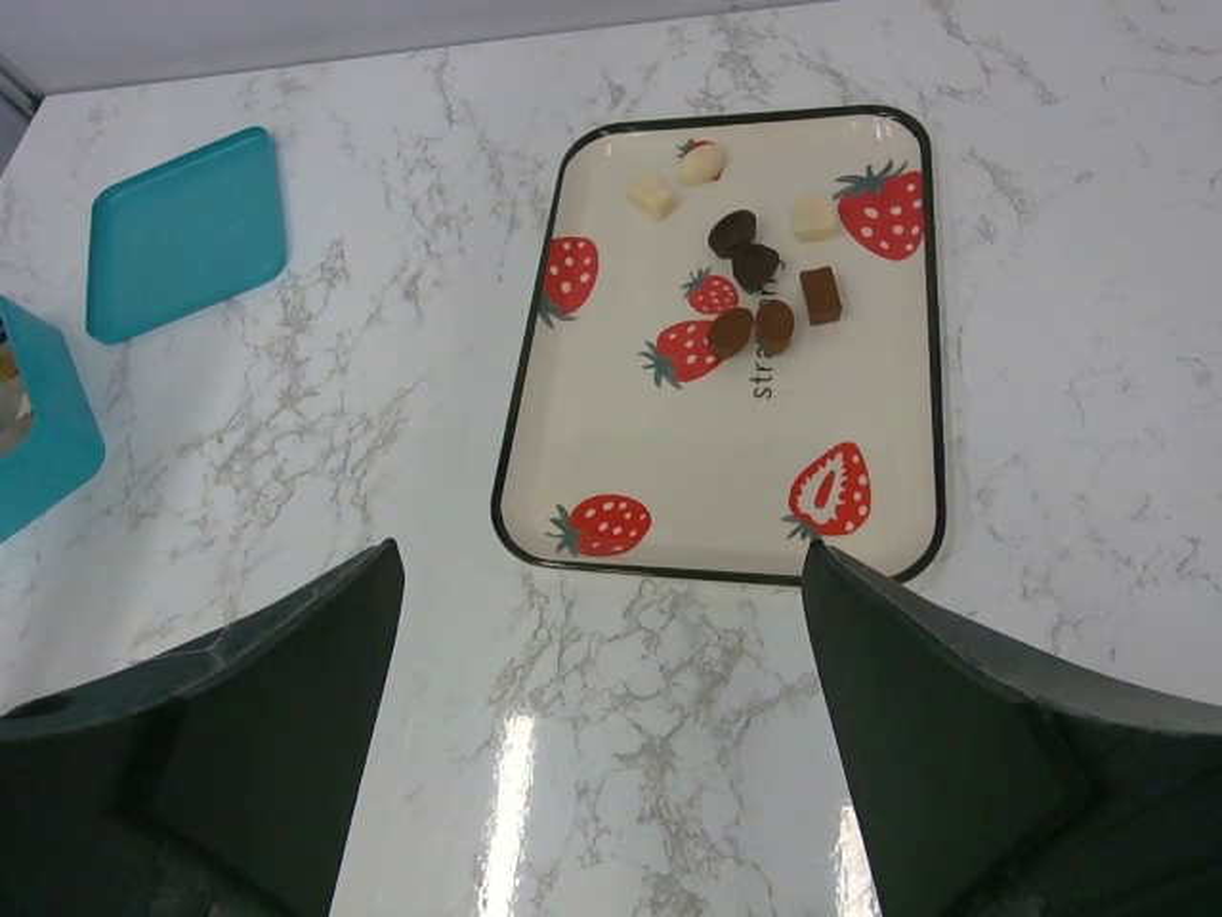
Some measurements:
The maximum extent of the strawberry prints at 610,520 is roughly 6.2cm.
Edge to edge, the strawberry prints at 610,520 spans 3.7cm.
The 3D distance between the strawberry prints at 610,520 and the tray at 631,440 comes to 5.5cm.
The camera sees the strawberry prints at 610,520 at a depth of 46.2cm.
